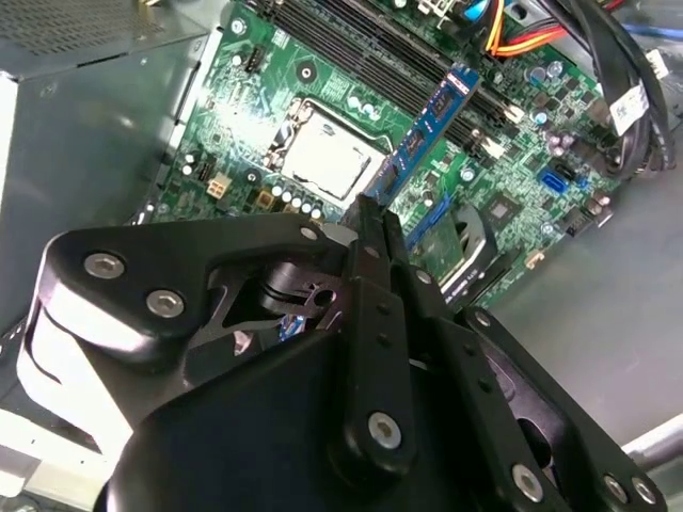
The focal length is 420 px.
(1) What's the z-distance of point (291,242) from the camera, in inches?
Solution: 4.3 in
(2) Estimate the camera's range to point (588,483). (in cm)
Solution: 8.1 cm
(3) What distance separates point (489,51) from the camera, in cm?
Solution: 20.2 cm
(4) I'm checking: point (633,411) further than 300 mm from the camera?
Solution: no
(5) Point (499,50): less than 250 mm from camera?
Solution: yes
